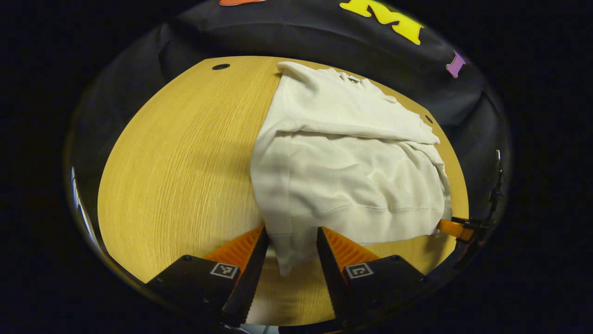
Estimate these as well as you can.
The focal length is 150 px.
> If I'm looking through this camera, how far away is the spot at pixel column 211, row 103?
8.9 in
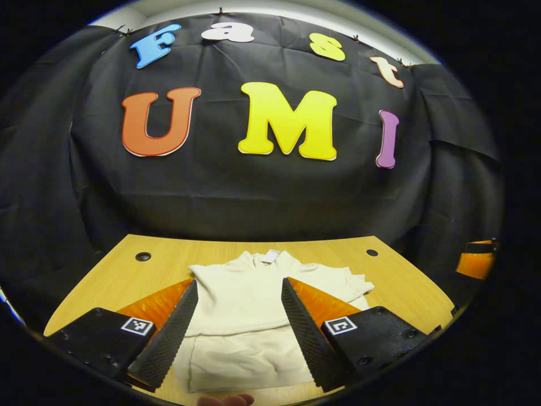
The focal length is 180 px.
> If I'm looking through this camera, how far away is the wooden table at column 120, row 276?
13.3 in
